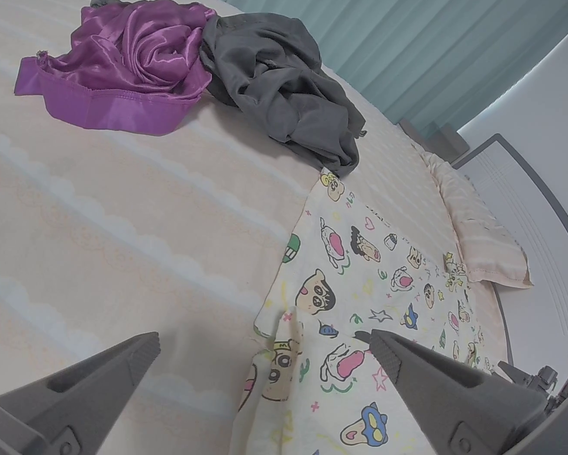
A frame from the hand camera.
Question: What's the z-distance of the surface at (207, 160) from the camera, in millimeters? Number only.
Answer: 214

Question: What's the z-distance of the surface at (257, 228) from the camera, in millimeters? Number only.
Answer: 208

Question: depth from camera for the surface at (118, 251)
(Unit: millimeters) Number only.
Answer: 127

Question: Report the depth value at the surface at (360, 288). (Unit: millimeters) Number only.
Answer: 248

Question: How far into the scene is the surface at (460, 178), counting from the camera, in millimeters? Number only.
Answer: 932

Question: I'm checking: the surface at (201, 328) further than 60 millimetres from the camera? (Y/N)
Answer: Y

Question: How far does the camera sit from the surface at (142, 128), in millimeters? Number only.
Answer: 182

